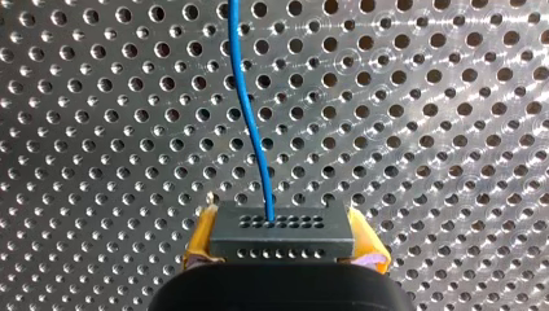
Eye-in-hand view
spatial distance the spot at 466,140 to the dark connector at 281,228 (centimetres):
17.9
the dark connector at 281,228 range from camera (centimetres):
11.2
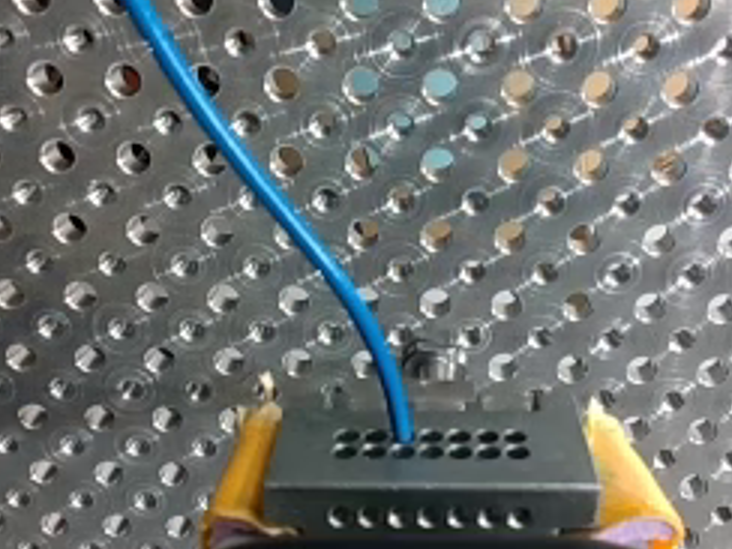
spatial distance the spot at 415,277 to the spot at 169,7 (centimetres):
9.4
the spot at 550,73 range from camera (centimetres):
22.9
